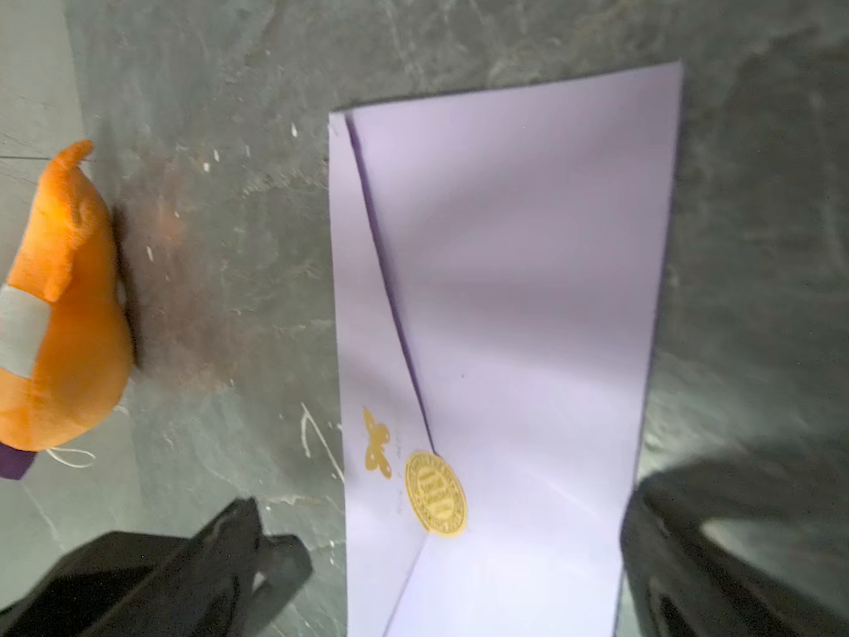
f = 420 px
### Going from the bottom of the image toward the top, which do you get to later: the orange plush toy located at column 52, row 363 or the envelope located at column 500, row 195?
the envelope

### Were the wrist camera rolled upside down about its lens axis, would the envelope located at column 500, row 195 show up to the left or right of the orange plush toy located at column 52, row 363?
left

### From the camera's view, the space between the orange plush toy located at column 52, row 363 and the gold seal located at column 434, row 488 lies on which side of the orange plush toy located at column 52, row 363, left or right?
right

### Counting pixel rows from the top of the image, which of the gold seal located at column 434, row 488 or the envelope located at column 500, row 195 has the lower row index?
the envelope

